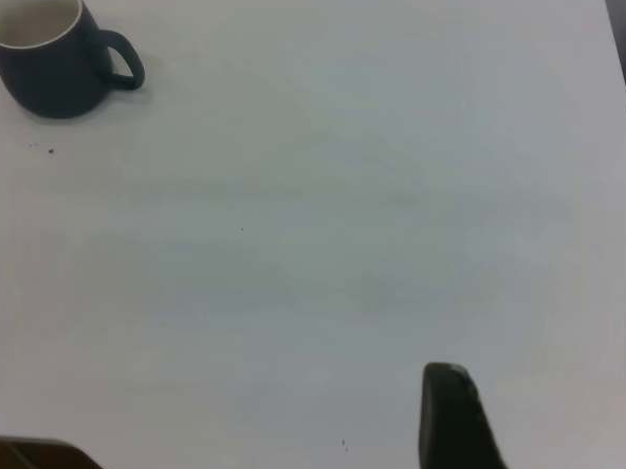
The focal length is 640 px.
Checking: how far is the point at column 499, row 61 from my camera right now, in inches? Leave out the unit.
24.3
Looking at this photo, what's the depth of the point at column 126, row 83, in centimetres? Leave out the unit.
58.6
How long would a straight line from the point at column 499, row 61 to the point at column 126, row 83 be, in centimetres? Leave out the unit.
34.9
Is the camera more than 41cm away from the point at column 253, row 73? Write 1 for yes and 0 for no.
1
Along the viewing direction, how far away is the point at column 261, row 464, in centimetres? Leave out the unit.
44.9
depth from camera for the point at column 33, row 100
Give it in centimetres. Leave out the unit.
55.8
